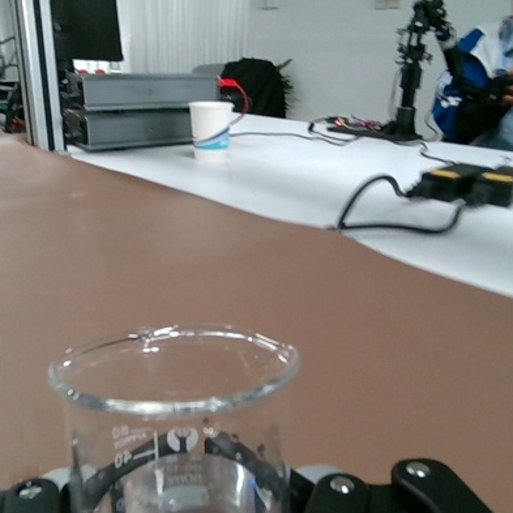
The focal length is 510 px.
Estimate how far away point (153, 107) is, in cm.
87.0
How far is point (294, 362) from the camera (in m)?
0.229
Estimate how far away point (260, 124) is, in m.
1.216
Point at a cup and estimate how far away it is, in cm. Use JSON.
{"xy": [209, 115], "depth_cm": 75.8}
